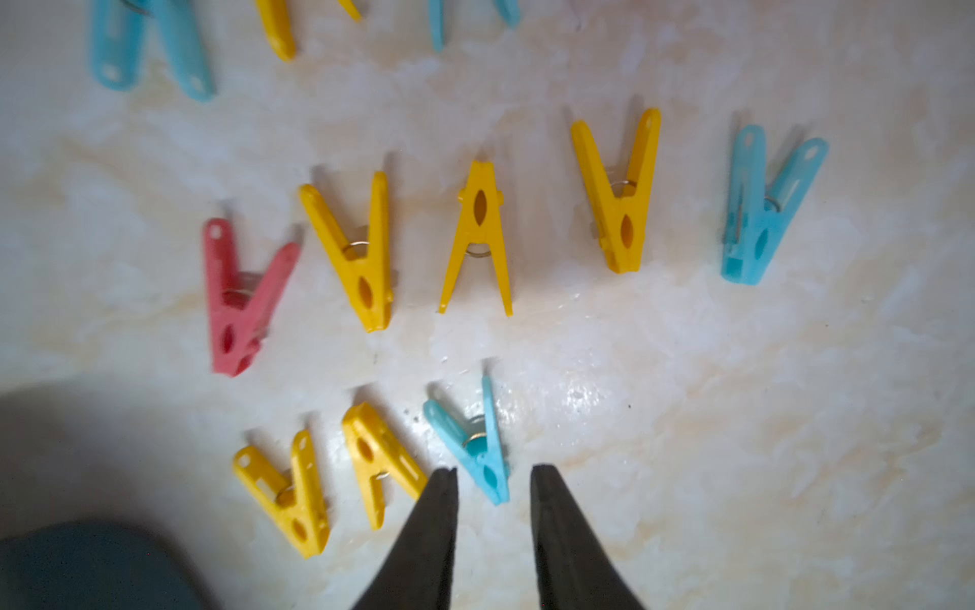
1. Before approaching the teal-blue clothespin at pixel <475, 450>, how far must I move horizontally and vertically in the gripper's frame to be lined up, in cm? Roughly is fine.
left by 1 cm, down by 4 cm
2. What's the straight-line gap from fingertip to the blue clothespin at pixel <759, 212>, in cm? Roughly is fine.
14 cm
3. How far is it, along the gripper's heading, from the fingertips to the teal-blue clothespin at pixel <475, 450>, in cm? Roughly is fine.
5 cm
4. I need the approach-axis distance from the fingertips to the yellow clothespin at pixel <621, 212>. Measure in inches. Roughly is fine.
3 in
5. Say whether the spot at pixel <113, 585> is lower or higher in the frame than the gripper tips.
lower
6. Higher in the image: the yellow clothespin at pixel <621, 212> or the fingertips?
the yellow clothespin at pixel <621, 212>
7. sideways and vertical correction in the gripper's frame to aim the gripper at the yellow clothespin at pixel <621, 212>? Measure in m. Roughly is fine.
right by 0.05 m, up by 0.06 m
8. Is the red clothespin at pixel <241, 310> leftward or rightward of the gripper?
left
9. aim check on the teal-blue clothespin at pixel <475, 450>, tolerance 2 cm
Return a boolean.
false
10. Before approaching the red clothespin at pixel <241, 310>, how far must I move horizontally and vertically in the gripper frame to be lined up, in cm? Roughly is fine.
left by 10 cm, up by 3 cm
